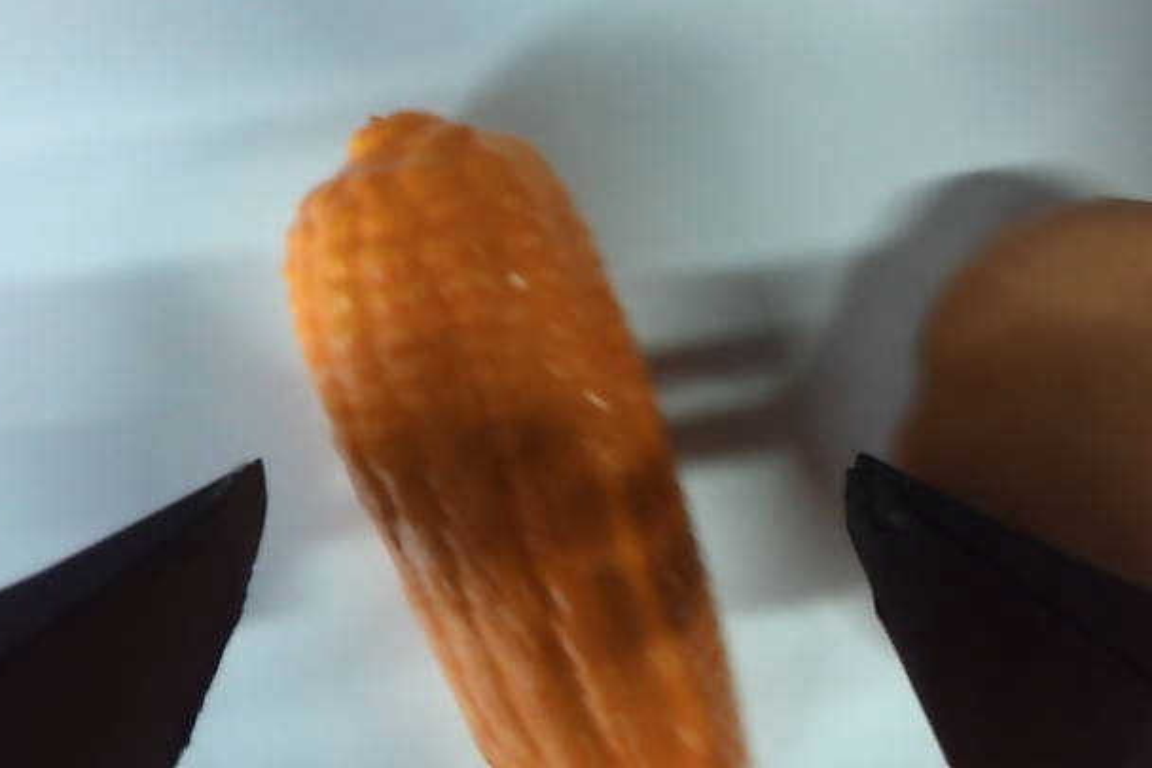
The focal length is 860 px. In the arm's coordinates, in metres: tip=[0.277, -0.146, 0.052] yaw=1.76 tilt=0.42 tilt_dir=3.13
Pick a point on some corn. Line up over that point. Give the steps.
Corn: at (510, 465)
Where the gripper would land: (559, 488)
Error right in the picture ~ -0.008 m
Error up in the picture ~ 0.007 m
Picture right, in the arm's axes = (cos(yaw), sin(yaw)) = (cos(1.76), sin(1.76)) = (-0.188, 0.982)
Picture up, in the arm's axes = (-sin(yaw), cos(yaw)) = (-0.982, -0.188)
Move = error right * picture right + error up * picture up = -0.008 * (-0.188, 0.982) + 0.007 * (-0.982, -0.188) = (-0.005, -0.009) m
New position = tip + move = (0.277, -0.146) + (-0.005, -0.009) = (0.272, -0.155) m
Distance to move = sqrt((-0.005)**2 + (-0.009)**2) = 0.010 m
Already lined up (within 0.02 m)? 0.010 < 0.02, so yes
